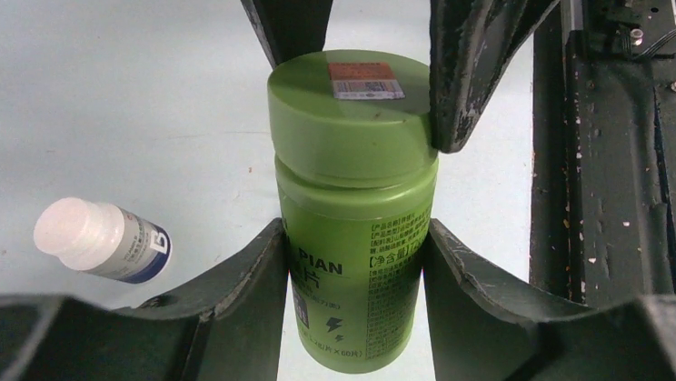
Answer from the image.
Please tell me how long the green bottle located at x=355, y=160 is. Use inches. 4.5 inches.
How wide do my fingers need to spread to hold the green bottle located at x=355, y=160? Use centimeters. 4.4 centimeters.
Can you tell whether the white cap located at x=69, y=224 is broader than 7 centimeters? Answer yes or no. No.
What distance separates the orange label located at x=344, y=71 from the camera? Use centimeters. 11.1 centimeters.
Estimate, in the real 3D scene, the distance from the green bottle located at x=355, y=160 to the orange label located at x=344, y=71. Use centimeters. 3.1 centimeters.
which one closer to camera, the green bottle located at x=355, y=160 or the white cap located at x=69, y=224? The green bottle.
